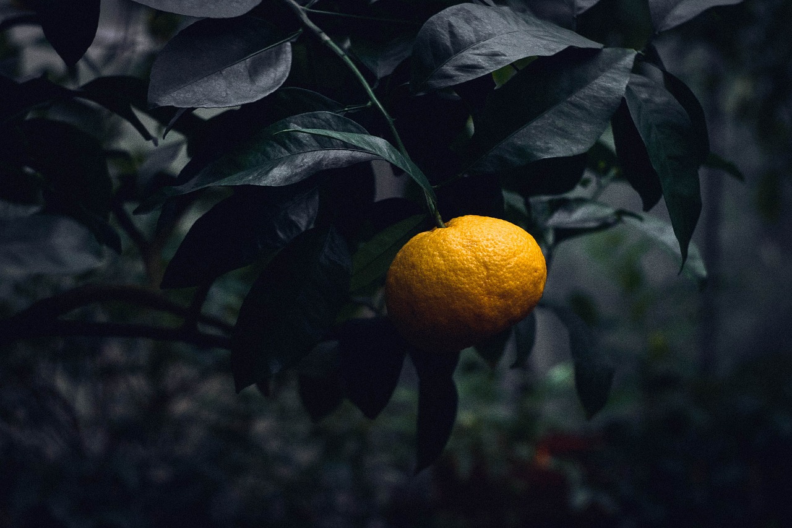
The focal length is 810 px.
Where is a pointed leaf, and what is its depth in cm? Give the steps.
Position in the image: (278, 157)
Edge pixels: (138, 209), (364, 130)
Apparent size = √((364 - 138)² + (209 - 130)²) = 239 px
True size ≈ 10.0 cm
Distance from the camera = focal length · true size / apparent size = 810 · 10.0 / 239 = 33.9 cm
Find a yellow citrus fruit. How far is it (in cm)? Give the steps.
Position in the image: (464, 283)
Edge pixels: (388, 313), (540, 251)
Apparent size = √((540 - 388)² + (313 - 251)²) = 164 px
True size ≈ 7.6 cm
Distance from the camera = focal length · true size / apparent size = 810 · 7.6 / 164 = 37.5 cm
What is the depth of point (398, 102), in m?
0.426
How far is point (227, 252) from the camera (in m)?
0.366
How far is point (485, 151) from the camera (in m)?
0.387
